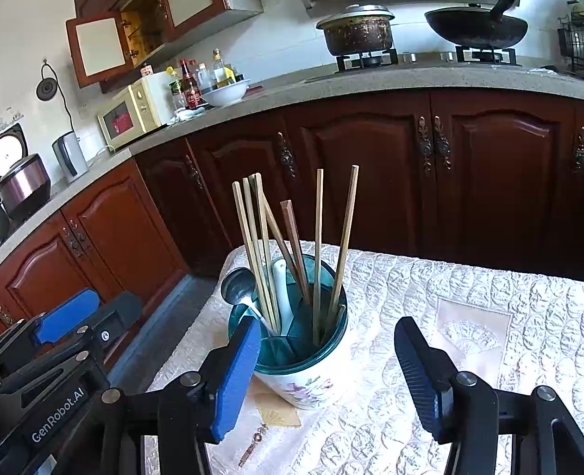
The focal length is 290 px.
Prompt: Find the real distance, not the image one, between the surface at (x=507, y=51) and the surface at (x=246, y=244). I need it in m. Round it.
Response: Roughly 0.97 m

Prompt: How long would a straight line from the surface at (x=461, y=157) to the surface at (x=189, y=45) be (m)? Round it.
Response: Roughly 1.44 m

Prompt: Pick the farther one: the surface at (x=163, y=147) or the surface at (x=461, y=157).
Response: The surface at (x=163, y=147)

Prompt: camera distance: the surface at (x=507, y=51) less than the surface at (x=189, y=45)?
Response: Yes

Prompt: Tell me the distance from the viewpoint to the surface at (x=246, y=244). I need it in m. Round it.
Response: Roughly 0.29 m

